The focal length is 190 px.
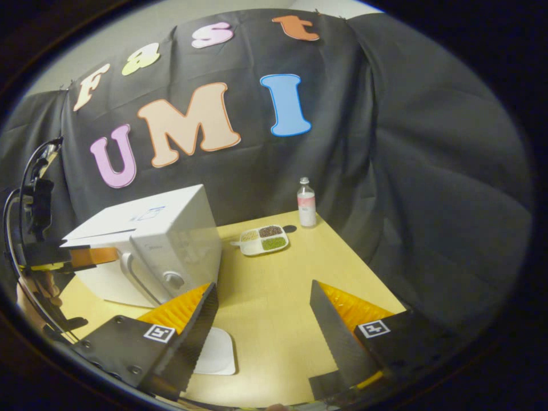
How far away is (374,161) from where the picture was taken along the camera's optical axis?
2.421 feet

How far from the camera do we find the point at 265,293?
39.7 centimetres

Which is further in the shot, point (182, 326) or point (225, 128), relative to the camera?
point (225, 128)

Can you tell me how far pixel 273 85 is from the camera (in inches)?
22.00

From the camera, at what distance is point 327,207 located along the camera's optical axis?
81.0 centimetres

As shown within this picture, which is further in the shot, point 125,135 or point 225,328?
point 125,135

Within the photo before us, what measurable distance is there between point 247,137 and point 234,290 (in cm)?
58.2

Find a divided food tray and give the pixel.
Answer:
[263, 240]

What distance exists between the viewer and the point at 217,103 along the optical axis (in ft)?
1.82

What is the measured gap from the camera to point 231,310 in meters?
0.35

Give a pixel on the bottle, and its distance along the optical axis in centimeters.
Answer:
(306, 210), 61.4 centimeters

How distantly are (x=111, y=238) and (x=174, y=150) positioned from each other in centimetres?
47.7

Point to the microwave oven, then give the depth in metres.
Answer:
(152, 245), 0.259 metres

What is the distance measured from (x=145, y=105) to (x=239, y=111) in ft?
1.33

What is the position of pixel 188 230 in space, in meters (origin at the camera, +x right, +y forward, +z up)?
(-0.172, 0.337, -0.058)

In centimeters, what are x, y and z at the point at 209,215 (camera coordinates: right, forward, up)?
(-19.6, 52.6, -3.4)

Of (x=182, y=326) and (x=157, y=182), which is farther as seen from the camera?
(x=157, y=182)

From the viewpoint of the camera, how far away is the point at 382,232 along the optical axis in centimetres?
82.3

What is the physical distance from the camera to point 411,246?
2.081 feet

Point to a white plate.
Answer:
(217, 359)

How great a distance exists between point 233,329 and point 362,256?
0.87 meters
